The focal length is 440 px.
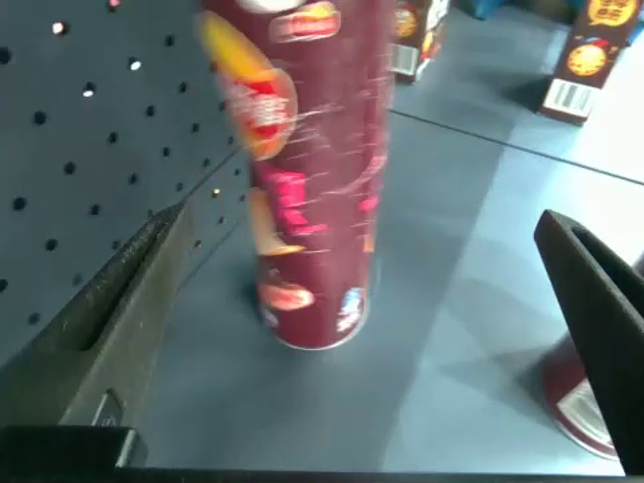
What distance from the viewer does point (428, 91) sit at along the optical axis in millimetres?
484

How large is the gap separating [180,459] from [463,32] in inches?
22.53

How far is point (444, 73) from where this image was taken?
1.657 feet

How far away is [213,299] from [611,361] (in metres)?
0.225

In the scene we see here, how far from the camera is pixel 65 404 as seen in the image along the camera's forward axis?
67 millimetres

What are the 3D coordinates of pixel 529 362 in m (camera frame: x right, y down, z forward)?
(0.133, 0.078, 0.276)

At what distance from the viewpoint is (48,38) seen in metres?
0.156

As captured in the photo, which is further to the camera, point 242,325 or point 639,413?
point 242,325

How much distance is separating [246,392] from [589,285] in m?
0.188

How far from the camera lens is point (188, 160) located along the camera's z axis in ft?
0.828

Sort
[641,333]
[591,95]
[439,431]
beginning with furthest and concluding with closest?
[591,95] > [439,431] > [641,333]

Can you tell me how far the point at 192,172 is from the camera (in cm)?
25.8

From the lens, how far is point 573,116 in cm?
42.7

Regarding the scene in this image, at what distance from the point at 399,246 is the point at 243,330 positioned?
0.473ft

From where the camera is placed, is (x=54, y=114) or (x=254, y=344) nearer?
(x=54, y=114)

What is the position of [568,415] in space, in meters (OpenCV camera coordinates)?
(0.133, 0.094, 0.232)

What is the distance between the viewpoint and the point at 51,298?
198mm

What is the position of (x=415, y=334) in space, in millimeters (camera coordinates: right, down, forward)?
(62, 61, 287)

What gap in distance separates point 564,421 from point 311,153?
8.03 inches

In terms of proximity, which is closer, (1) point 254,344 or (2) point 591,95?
(1) point 254,344

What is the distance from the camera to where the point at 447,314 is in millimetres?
302

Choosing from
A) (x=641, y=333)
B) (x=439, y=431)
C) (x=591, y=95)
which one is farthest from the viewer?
(x=591, y=95)

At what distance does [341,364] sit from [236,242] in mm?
115
